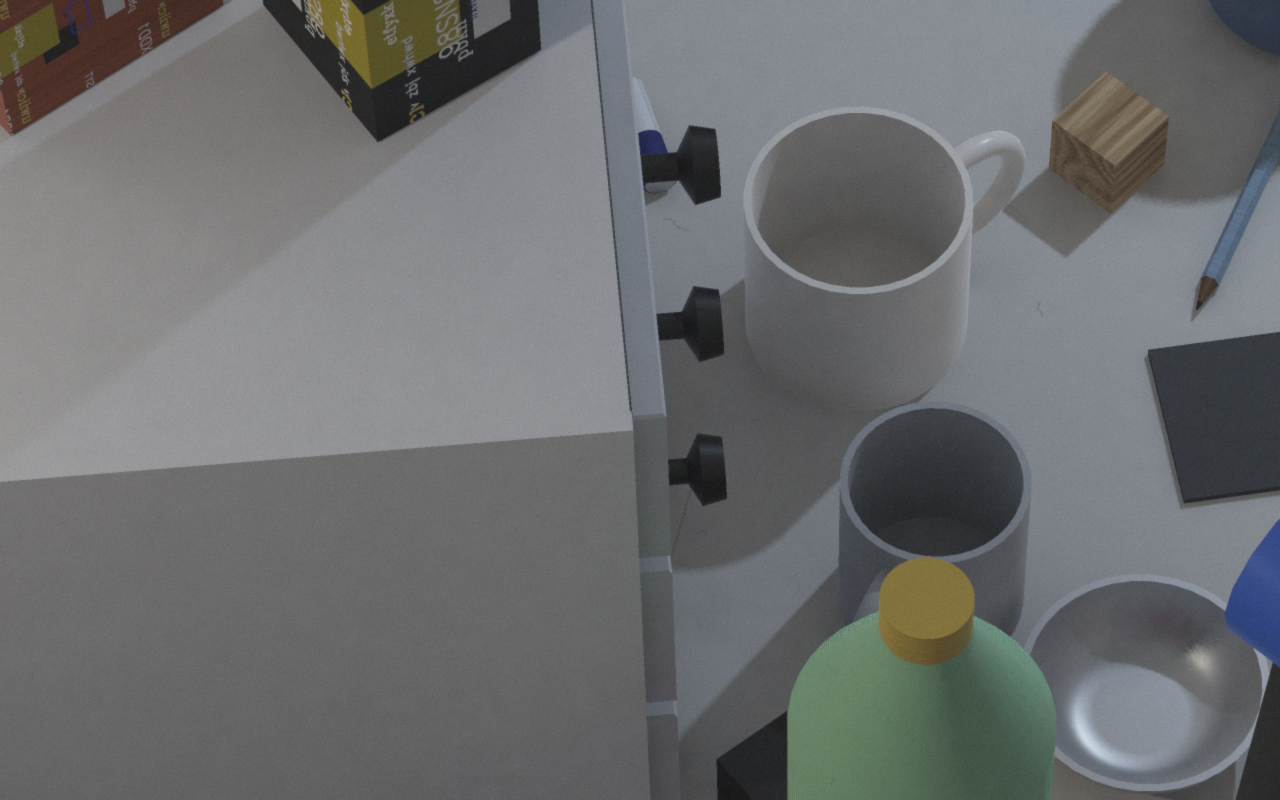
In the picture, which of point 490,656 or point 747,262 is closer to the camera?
point 490,656

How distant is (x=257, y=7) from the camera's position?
70.63 inches

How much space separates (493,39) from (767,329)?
31.5 cm

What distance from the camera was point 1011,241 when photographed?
210.1 cm

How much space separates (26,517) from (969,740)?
0.32m

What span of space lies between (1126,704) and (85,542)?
0.45 m

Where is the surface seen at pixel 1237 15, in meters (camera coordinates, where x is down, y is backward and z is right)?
(-0.157, -2.137, 0.244)

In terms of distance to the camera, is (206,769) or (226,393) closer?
(226,393)

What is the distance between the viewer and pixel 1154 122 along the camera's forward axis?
209.1 cm

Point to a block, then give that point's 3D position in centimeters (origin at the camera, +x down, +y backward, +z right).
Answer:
(1108, 142), at (-10.2, -208.6, 18.6)

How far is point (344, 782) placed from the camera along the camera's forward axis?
1873 mm

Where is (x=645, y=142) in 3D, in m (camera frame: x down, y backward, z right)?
(-0.104, -2.115, 0.002)

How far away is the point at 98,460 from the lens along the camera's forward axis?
169.4cm

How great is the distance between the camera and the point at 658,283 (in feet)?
6.87

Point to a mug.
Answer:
(935, 507)

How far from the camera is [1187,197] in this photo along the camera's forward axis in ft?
6.92

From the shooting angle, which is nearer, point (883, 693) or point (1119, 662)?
point (883, 693)

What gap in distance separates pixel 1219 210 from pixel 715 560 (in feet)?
0.85

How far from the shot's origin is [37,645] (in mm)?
1777
